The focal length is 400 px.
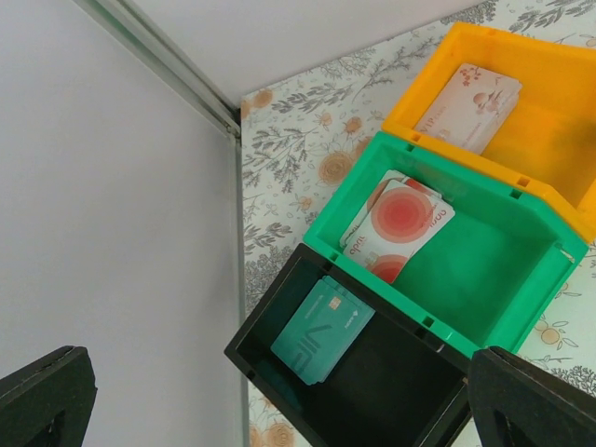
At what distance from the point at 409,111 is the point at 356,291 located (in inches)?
6.61

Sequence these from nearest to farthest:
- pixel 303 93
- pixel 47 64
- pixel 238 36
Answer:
pixel 47 64
pixel 238 36
pixel 303 93

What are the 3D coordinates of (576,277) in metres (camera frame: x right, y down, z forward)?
(0.224, 0.044, 0.335)

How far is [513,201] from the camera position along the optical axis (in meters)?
0.30

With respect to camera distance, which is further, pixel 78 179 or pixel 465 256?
pixel 465 256

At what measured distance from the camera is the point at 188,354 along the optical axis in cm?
40.6

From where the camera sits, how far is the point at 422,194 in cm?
36.8

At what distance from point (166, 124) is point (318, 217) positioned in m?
0.23

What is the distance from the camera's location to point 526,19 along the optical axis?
422 millimetres

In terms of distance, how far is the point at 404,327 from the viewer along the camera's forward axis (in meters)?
0.31

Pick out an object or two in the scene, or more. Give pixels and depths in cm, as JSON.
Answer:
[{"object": "green bin", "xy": [474, 270], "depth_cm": 36.7}, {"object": "pale card", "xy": [479, 105], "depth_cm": 36.9}, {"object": "black bin", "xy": [399, 400], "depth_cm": 35.7}, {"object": "teal card", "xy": [322, 329], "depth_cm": 38.3}]

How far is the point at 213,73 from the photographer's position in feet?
1.69

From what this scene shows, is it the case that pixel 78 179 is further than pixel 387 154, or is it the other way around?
pixel 387 154

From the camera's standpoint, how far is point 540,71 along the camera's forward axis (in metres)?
0.35

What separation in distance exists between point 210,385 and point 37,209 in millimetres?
250

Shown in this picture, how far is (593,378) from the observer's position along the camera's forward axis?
0.31 metres

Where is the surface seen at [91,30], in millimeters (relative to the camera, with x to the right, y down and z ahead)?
(-204, -190, 382)

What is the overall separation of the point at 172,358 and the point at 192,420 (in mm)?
65
